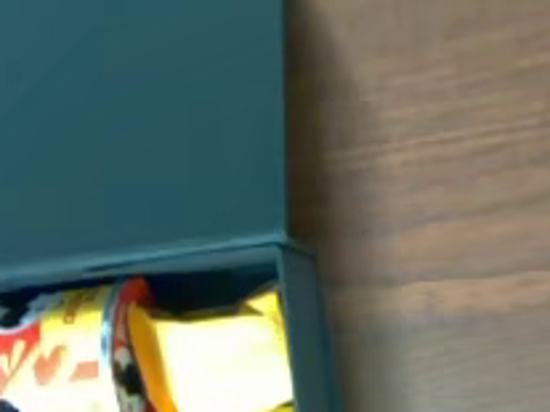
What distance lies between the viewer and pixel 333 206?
1.352 ft

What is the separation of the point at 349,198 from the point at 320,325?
0.06 meters

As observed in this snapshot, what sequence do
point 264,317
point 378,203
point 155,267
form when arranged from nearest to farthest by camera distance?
point 155,267, point 264,317, point 378,203

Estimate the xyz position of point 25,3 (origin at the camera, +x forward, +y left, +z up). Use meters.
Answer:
(0.436, 0.117, 0.098)

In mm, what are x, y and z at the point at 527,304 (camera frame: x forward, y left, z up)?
(389, -117, -46)

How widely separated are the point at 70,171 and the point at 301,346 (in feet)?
0.39

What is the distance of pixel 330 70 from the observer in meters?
0.42

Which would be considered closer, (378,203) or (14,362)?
(14,362)

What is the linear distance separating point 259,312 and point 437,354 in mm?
85

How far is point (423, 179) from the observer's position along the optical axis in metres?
0.41

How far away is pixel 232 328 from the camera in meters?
0.38

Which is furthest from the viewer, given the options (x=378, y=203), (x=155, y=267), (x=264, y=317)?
(x=378, y=203)

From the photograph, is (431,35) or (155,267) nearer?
(155,267)

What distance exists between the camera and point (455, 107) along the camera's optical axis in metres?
0.41

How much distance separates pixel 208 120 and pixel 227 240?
0.199 feet

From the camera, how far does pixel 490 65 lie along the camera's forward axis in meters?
0.40

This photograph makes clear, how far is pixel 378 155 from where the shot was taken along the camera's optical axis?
41.0 cm

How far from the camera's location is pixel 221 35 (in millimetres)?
395

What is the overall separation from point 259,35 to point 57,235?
0.12 metres

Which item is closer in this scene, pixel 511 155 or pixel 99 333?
pixel 99 333

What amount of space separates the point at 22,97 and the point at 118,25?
0.175 ft

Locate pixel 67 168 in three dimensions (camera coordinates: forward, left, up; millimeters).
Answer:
(371, 81, 16)

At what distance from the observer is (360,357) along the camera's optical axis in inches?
15.82
